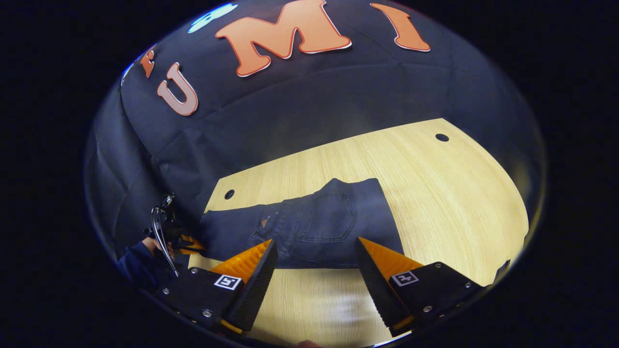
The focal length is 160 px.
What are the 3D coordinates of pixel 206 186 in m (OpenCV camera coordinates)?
(-0.628, 0.056, 0.781)

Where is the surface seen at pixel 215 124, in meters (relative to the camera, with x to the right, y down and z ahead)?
(-0.387, -0.246, 0.510)

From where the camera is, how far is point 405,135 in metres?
0.478

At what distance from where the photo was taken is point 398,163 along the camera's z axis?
0.395m

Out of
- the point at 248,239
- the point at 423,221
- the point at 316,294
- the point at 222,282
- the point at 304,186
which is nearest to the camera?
the point at 222,282

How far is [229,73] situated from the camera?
32.6 centimetres

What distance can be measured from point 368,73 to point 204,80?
1.774 feet

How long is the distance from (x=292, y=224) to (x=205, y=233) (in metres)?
0.366

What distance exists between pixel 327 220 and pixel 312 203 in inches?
2.63

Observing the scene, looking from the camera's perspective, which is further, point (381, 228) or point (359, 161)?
point (359, 161)

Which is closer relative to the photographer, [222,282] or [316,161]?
[222,282]

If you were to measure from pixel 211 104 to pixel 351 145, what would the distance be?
0.555m

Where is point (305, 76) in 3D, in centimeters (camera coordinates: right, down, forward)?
(-1.4, -33.6, 35.7)

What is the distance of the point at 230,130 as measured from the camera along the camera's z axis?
52.8cm

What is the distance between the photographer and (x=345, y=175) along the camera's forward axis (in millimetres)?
433

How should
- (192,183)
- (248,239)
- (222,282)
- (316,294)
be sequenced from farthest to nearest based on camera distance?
1. (192,183)
2. (248,239)
3. (316,294)
4. (222,282)

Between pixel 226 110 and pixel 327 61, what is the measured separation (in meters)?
0.391

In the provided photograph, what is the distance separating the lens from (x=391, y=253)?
0.330 feet

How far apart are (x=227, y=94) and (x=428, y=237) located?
0.709m

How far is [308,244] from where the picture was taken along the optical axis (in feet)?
0.862

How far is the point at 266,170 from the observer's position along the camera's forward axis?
594 mm

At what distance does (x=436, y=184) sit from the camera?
0.295 meters

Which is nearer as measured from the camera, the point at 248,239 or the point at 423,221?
the point at 423,221
